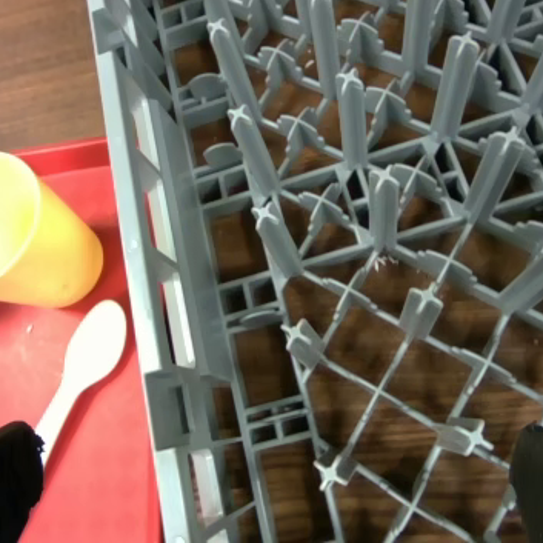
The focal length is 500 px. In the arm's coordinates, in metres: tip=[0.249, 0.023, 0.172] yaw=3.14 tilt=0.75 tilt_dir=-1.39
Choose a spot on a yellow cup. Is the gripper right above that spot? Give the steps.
Yellow cup: pixel (5, 237)
Going straight down, the gripper lands at: (336, 431)
Error right in the image ≈ -0.194 m
Error up in the image ≈ 0.111 m
Image right, in the arm's axes = (cos(yaw), sin(yaw)) = (cos(3.14), sin(3.14)) = (-1.000, 0.002)
Image up, in the arm's axes = (-sin(yaw), cos(yaw)) = (-0.002, -1.000)
Move = error right × image right + error up × image up = -0.194 × (-1.000, 0.002) + 0.111 × (-0.002, -1.000) = (0.194, -0.111) m
Target = tip + move = (0.249, 0.023) + (0.194, -0.111) = (0.443, -0.088) m
Length of the move = √(0.194² + (-0.111)²) = 0.224 m
Lined up (within 0.02 m)? 0.224 ≥ 0.02, so no
